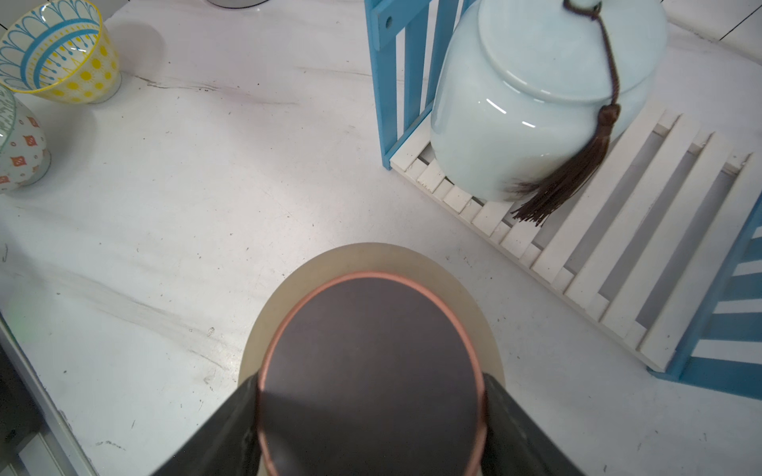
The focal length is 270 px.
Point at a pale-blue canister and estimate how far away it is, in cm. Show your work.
Position in the image: (515, 103)
Edge pixels: (445, 53), (628, 126)
Apparent span = √((628 - 445)² + (126 - 53)²) = 197 px
Physical span ≈ 11.4 cm
Depth = focal length · physical span / apparent span = 270 · 11.4 / 197 = 15.6 cm
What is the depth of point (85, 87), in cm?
28.9
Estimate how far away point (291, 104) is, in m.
0.308
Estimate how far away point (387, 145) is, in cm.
25.6
